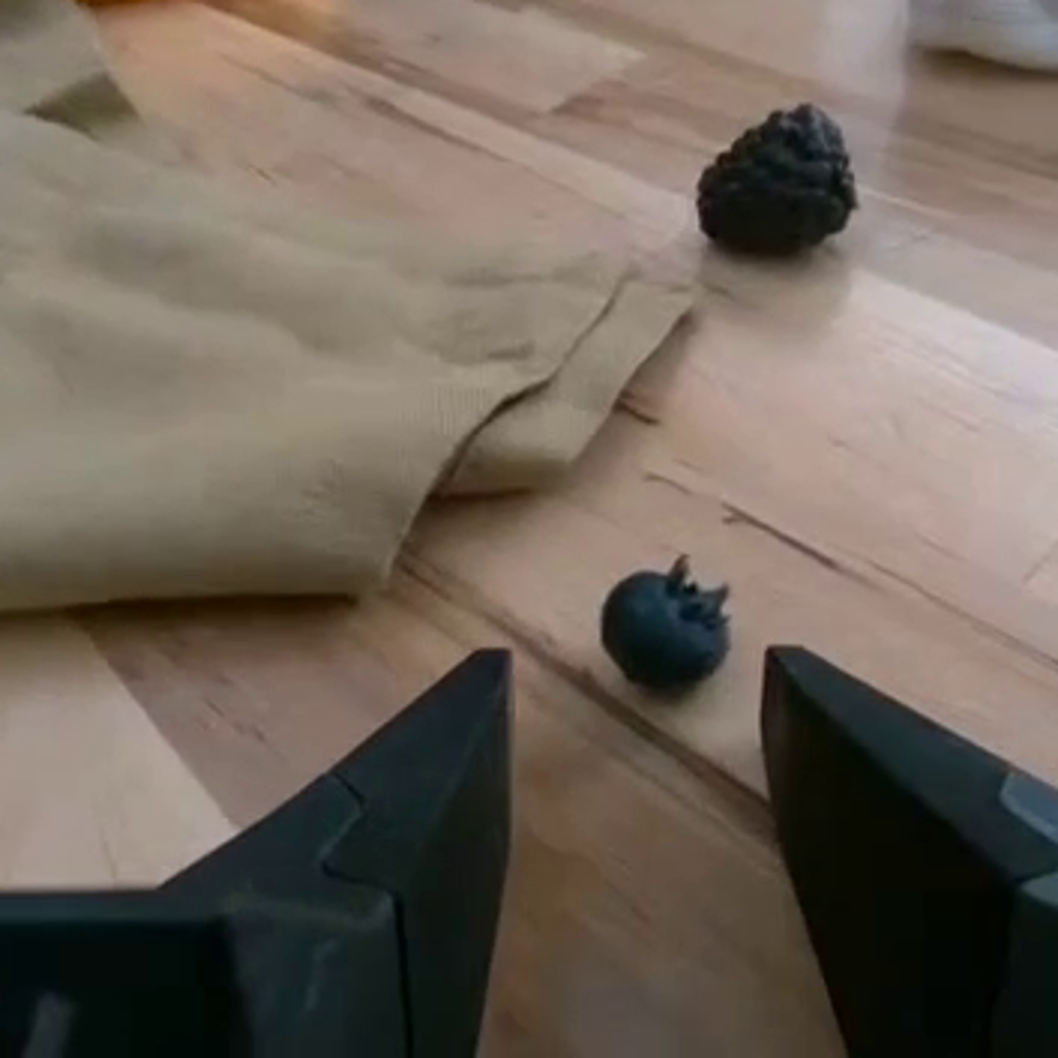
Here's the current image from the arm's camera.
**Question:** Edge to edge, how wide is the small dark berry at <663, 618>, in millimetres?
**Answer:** 14 millimetres

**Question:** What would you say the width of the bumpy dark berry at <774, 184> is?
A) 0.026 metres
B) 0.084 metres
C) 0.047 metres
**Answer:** A)

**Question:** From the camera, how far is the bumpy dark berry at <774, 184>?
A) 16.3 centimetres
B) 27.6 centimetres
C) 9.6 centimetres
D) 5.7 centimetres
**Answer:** A)

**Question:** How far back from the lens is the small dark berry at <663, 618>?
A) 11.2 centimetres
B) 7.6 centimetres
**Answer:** A)

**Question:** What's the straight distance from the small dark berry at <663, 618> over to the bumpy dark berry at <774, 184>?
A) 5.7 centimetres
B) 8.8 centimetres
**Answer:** B)

